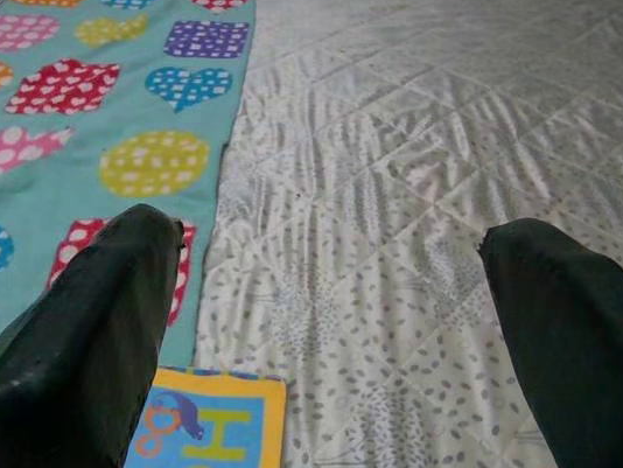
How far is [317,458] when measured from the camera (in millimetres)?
333

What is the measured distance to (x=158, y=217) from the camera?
84mm

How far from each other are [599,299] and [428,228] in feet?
1.40

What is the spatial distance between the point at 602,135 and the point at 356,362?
1.562ft

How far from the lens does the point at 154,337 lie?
0.09 meters

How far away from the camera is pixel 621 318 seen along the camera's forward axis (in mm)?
66

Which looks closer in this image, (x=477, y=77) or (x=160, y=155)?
(x=160, y=155)

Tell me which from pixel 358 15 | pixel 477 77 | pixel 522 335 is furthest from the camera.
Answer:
pixel 358 15

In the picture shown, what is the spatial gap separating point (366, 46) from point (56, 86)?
46.9cm

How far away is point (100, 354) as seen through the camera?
0.06 meters

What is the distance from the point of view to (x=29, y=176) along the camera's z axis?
1.629 ft

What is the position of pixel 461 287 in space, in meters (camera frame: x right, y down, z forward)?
(0.136, 0.049, 0.439)

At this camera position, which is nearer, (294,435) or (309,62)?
(294,435)

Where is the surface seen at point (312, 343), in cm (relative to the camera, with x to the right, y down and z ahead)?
(0.0, 8.9, 39.2)

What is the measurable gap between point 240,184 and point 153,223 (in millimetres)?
442

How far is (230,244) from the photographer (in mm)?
458

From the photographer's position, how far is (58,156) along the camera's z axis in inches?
20.47

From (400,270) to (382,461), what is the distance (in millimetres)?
171

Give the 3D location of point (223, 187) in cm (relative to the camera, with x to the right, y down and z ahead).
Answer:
(-9.6, -5.1, 51.2)

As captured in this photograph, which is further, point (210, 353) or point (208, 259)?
point (208, 259)

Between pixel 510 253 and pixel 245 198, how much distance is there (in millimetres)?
425

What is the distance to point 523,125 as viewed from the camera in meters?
0.62

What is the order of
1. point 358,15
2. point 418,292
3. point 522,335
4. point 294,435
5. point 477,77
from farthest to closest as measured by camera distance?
point 358,15
point 477,77
point 418,292
point 294,435
point 522,335
